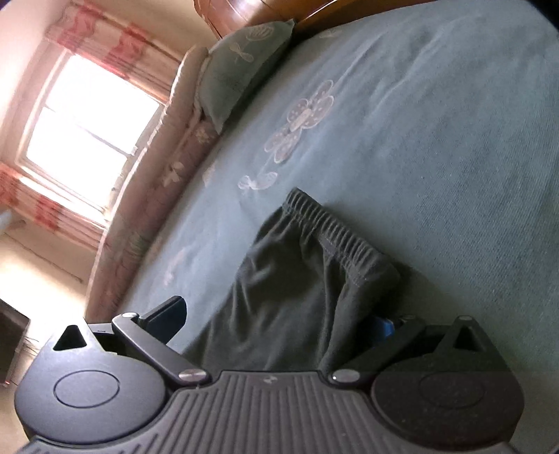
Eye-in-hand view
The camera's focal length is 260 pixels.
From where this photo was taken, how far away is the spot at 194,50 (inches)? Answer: 28.3 in
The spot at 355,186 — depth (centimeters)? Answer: 20.5 cm
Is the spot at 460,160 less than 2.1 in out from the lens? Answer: No
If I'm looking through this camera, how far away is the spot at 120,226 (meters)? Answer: 0.951 m
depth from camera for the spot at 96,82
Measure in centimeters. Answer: 178.4 cm
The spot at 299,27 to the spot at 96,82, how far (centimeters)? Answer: 237.6 cm
